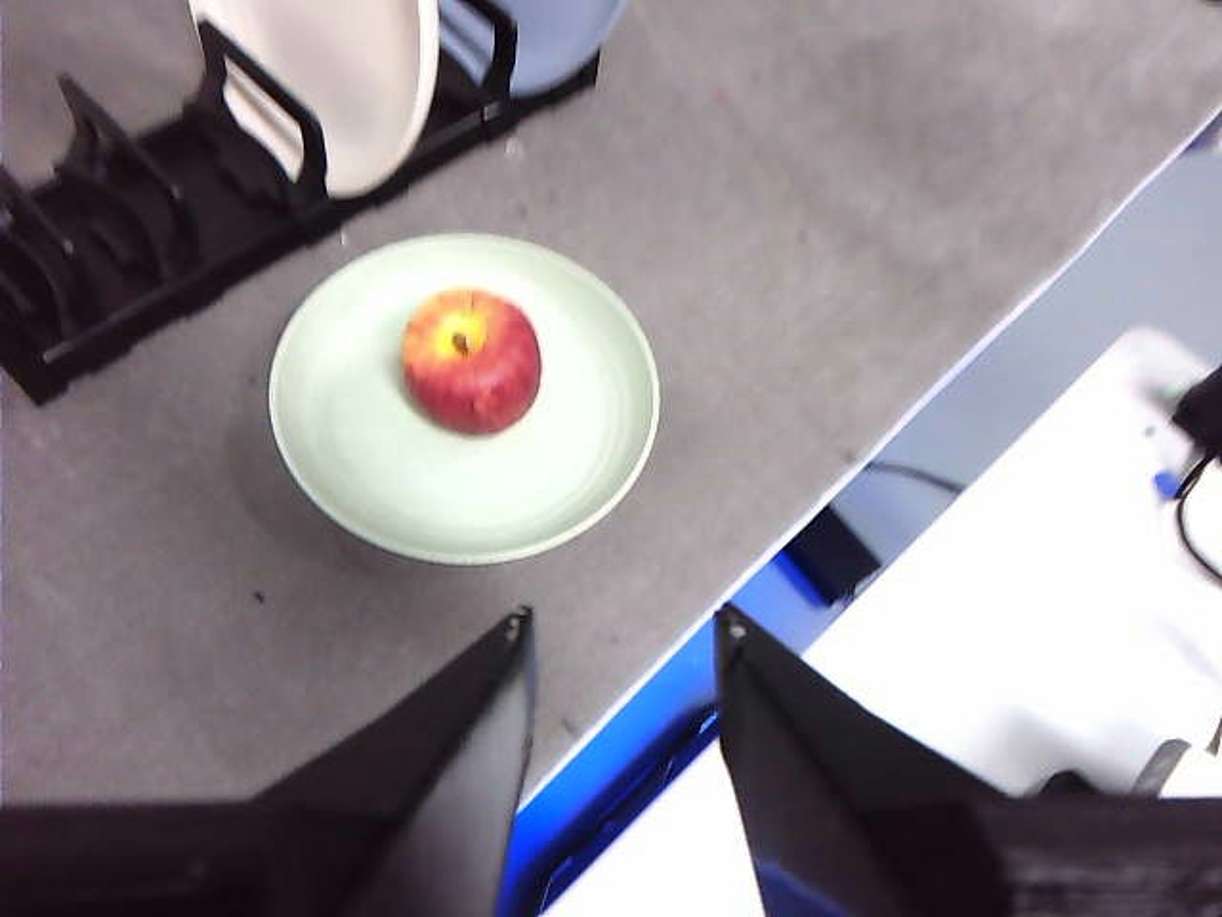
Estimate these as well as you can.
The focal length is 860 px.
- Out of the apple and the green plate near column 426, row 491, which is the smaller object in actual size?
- the apple
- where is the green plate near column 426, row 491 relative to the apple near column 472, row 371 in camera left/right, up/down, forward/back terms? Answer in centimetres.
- 3 centimetres left, 6 centimetres down and 3 centimetres forward
